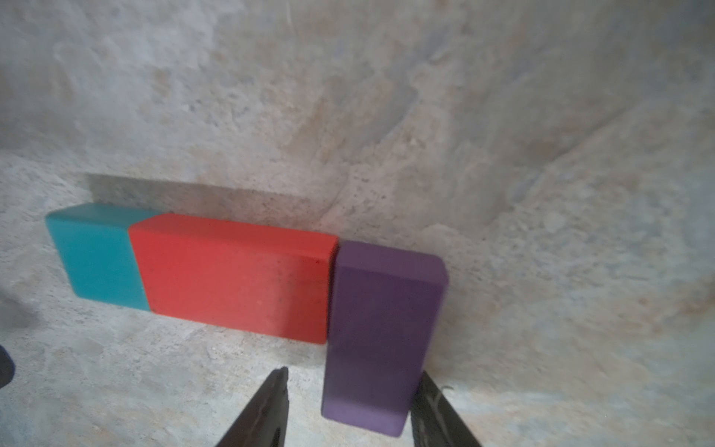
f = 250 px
Q: What depth does the camera see the purple block at x=366, y=312 at (centimeters)? No need to be exact. Number only.
A: 7
Q: Before I do anything, I need to know how wide the red block at x=234, y=275 is. [centimeters] No need to be exact. Number only.
A: 3
Q: Quick check: the purple block at x=366, y=312 wider than 5 centimeters?
A: No
Q: how long is the thing, the purple block at x=366, y=312
[centimeters] No need to be exact. Number only.
A: 6
Q: Can you measure the teal block at x=88, y=228 to the red block at x=234, y=275 (centimeters)? No need to be exact. Number only.
A: 5
